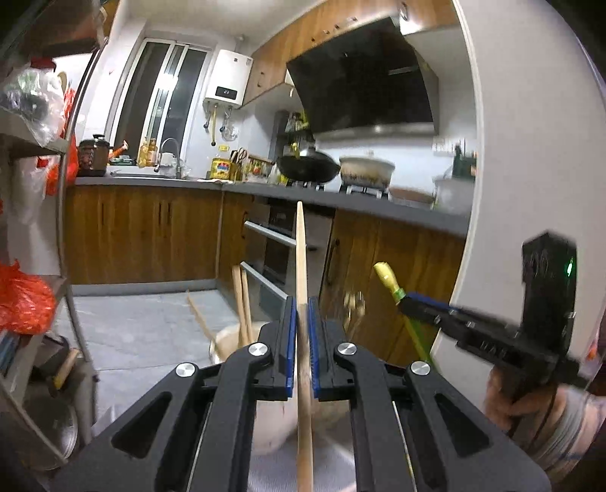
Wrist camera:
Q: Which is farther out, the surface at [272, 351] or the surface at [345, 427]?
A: That's the surface at [345, 427].
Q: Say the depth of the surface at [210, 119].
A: Estimated at 173.5 cm.
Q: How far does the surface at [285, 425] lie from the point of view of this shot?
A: Somewhere near 16.2 cm.
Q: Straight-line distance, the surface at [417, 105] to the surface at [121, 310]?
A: It's about 196.4 cm.
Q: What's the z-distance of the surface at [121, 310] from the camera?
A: Roughly 108.3 cm.
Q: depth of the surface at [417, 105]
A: 83.2 cm from the camera.
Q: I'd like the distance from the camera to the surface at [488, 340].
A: The surface at [488, 340] sits about 10.4 cm away.
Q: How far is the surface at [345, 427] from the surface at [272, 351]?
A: It comes to 24.9 cm.
